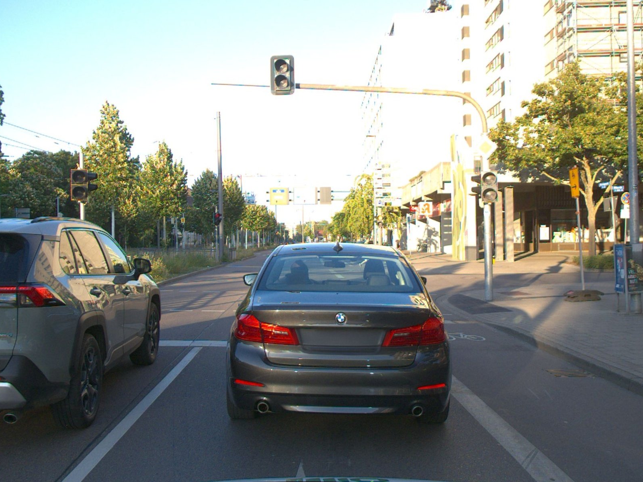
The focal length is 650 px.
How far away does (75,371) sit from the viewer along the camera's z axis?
4897mm

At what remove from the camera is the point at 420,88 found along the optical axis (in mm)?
16499

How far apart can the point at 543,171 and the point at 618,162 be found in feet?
17.2

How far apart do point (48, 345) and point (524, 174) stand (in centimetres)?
3524

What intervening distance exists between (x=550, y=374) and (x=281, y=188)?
68.2 m

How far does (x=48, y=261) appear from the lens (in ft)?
15.6

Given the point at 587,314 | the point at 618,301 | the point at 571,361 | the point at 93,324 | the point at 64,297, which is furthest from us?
the point at 618,301

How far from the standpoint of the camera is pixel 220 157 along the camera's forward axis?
44.7m

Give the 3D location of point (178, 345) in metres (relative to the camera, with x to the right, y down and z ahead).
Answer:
(-2.09, 1.45, 9.41)

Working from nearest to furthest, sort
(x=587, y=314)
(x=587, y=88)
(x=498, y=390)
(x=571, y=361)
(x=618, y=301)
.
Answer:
(x=498, y=390), (x=571, y=361), (x=587, y=314), (x=618, y=301), (x=587, y=88)

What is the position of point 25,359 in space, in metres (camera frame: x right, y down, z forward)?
(-2.01, 0.77, 4.37)

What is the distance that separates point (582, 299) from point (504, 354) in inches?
273

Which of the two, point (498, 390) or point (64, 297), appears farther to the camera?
point (498, 390)

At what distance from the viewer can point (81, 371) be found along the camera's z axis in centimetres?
495

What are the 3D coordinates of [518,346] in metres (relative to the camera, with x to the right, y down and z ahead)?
(2.89, 1.47, 9.63)

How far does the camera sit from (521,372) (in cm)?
773

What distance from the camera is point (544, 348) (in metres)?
9.44

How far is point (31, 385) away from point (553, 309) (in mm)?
11441

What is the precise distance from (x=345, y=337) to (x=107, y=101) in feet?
78.2

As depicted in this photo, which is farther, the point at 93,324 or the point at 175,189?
the point at 175,189

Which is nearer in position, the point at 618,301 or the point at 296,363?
the point at 296,363

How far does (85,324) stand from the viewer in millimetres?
5002

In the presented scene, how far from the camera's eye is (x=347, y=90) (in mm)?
16680
